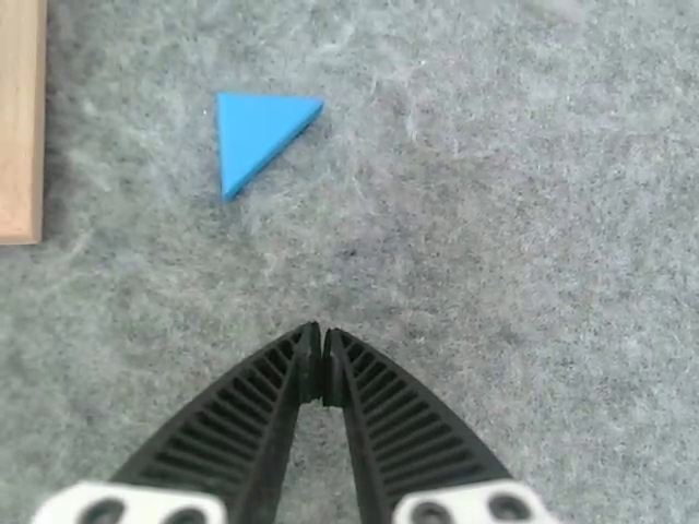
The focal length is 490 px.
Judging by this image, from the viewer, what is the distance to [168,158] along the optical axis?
160mm

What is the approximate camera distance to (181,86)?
6.56 inches

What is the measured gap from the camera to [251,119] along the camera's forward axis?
0.537 ft

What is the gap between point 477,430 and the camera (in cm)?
17.2

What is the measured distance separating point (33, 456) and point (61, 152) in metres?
0.088

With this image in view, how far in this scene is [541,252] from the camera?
0.194 metres

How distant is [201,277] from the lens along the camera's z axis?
15.6cm

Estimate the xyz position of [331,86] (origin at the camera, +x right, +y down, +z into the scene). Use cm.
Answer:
(-0.5, -6.2, 18.1)

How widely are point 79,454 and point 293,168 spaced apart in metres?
0.107

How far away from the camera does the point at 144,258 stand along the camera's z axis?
0.152m

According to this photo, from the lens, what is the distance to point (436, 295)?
177 mm

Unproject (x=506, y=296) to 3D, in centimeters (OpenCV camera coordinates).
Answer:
(6.0, 1.5, 18.5)

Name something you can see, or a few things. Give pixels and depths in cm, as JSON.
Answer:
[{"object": "grey mat", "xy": [524, 217], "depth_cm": 19.5}, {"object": "blue triangle", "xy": [257, 130], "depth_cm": 16.3}]

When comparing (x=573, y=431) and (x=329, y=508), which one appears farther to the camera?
(x=573, y=431)

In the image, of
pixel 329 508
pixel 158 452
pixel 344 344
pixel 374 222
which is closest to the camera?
pixel 158 452

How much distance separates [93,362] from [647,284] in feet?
0.677

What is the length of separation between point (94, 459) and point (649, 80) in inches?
10.51

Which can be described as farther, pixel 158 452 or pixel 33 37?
pixel 33 37
